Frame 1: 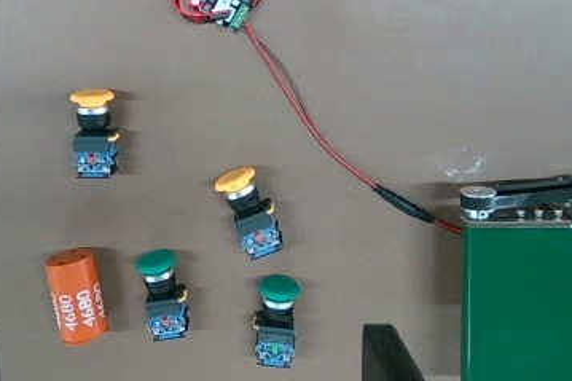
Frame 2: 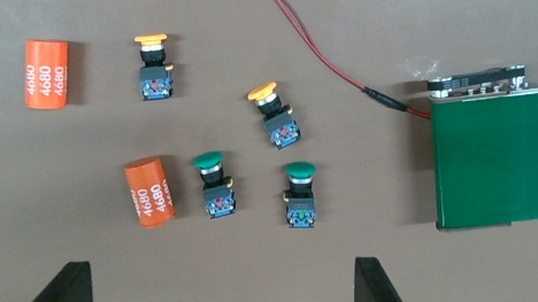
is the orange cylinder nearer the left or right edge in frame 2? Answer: Left.
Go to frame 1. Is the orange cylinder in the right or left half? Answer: Left.
